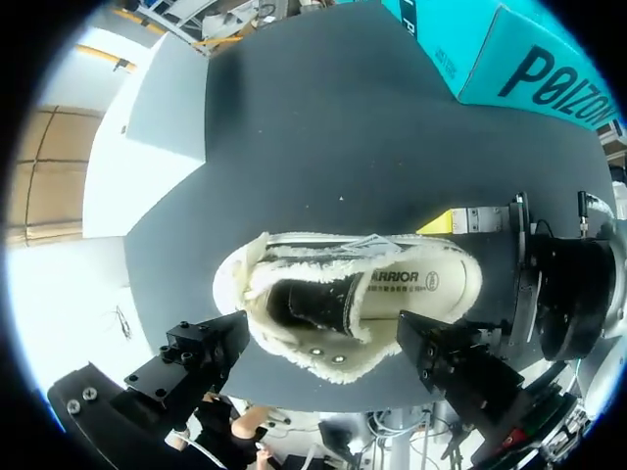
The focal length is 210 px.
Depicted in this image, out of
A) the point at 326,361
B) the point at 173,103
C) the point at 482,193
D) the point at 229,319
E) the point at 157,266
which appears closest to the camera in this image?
the point at 229,319

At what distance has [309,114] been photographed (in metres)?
0.212

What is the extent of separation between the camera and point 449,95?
16.5 centimetres

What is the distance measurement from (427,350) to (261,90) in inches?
13.02

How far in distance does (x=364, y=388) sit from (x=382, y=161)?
26.7 centimetres

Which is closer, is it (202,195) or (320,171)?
(320,171)

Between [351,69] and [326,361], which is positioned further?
[351,69]

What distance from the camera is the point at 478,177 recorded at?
0.166 m

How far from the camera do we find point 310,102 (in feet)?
0.692

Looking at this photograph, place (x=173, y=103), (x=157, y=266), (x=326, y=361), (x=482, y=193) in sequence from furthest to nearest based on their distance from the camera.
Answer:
(x=157, y=266) > (x=173, y=103) > (x=482, y=193) > (x=326, y=361)

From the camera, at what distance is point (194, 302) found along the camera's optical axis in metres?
0.273

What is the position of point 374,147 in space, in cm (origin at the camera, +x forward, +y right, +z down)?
(19.5, 5.7, -9.8)

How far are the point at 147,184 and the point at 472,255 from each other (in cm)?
43.0

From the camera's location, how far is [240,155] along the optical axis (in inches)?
9.35

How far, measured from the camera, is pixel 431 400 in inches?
7.26

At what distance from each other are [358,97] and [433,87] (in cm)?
9.8

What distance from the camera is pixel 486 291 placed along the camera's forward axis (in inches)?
6.59

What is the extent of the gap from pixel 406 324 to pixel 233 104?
337 mm

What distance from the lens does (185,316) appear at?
0.931 ft

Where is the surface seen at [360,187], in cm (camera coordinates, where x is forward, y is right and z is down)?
(20.1, 4.0, -5.4)

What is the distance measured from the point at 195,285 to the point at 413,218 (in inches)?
12.09

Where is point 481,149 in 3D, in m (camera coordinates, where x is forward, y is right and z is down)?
(0.162, 0.180, -0.103)
